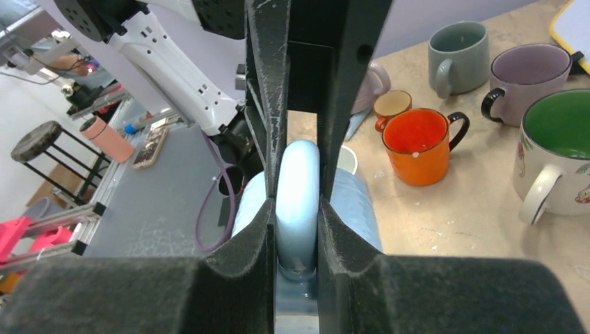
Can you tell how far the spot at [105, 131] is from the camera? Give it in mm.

835 millimetres

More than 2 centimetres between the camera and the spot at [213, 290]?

yes

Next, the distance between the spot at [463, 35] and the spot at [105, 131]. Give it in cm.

89.5 centimetres

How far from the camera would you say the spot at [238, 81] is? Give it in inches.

7.9 inches

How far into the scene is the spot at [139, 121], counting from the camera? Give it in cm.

100.2 centimetres

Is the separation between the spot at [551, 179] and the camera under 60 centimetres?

yes

